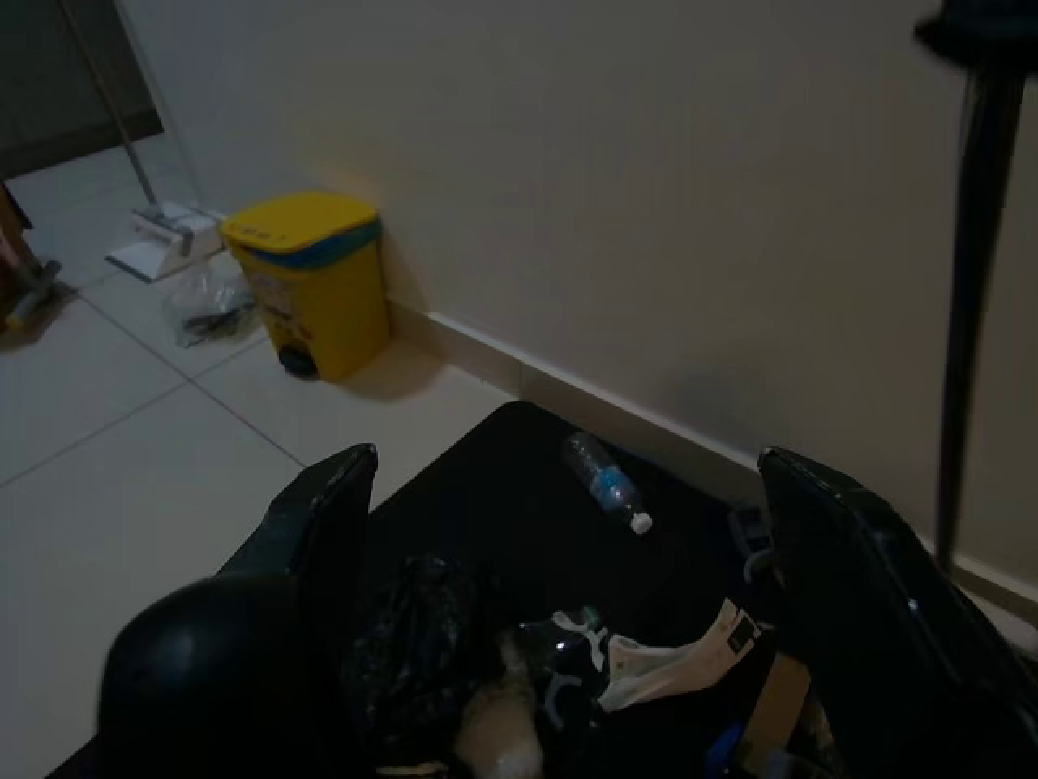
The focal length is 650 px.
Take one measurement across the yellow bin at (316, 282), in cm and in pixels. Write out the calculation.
True size ≈ 21.2 cm
Opposite edges: (259, 310), (381, 253)
Size in the image = √((381 - 259)² + (310 - 253)²) = 135 px
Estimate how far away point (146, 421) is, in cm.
98.3
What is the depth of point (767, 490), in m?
0.11
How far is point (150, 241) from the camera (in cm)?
137.7
